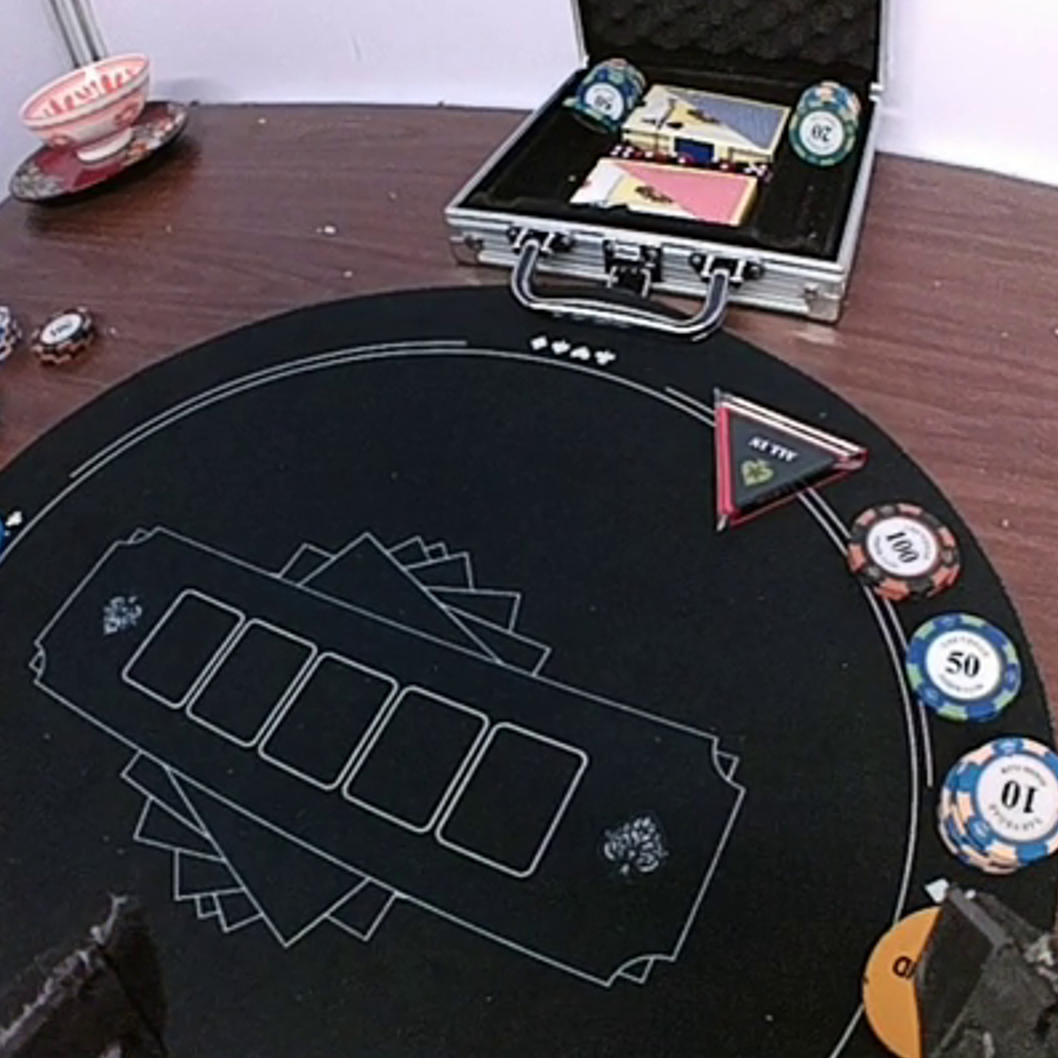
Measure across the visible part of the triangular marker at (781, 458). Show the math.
True size ~ 5.9 cm
Endpoints: (718, 461), (865, 456)
Size in the image = sqrt((865 - 718)**2 + (461 - 456)**2) = 147 px
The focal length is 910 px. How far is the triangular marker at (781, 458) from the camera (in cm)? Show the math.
Depth = focal length * true size / size in the image = 910 * 5.9 / 147 = 36.5 cm
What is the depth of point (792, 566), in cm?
31.8
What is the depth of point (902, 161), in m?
0.513
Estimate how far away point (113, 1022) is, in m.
0.078
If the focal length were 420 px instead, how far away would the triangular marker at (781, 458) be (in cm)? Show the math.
Depth = focal length * true size / size in the image = 420 * 5.9 / 147 = 16.9 cm
